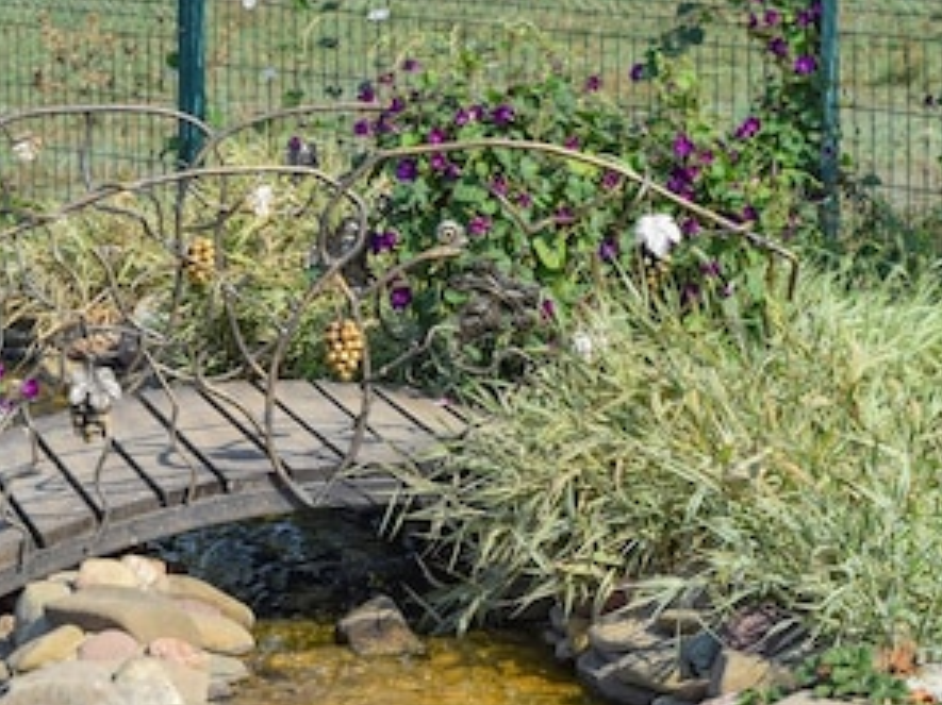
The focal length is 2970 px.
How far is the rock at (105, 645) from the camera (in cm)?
690.6
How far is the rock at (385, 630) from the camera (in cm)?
753.7
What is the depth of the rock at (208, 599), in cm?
762.5
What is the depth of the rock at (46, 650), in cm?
685.9
